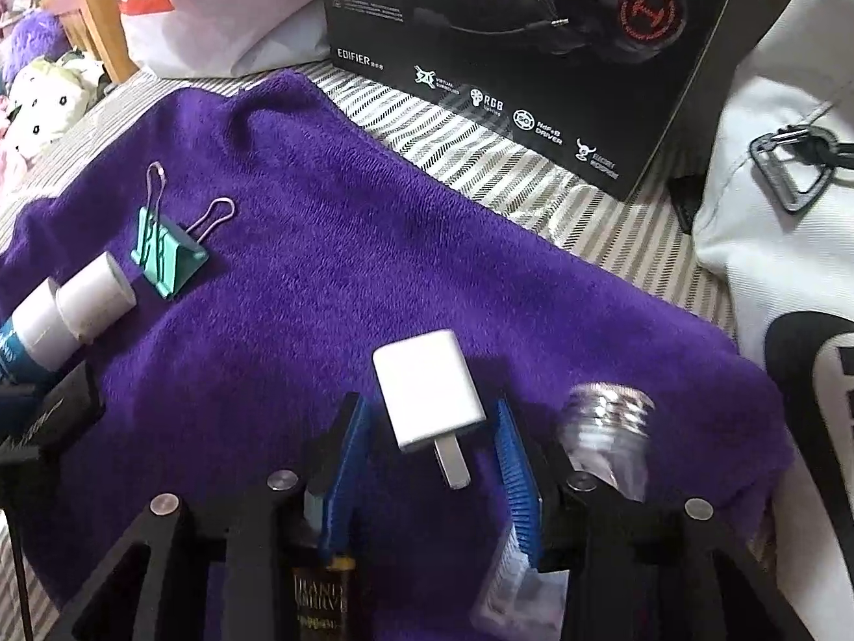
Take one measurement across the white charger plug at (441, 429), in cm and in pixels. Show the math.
True size: about 4.6 cm
Edges: (411, 337), (461, 488)
Apparent size = sqrt((461 - 411)^2 + (488 - 337)^2) = 159 px
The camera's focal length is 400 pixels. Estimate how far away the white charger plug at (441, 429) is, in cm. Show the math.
Depth = focal length * true size / apparent size = 400 * 4.6 / 159 = 11.6 cm
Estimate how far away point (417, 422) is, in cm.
10.3
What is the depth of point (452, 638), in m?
0.094
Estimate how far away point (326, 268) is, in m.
0.153
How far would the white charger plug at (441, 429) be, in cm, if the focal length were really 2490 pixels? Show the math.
Depth = focal length * true size / apparent size = 2490 * 4.6 / 159 = 72.0 cm
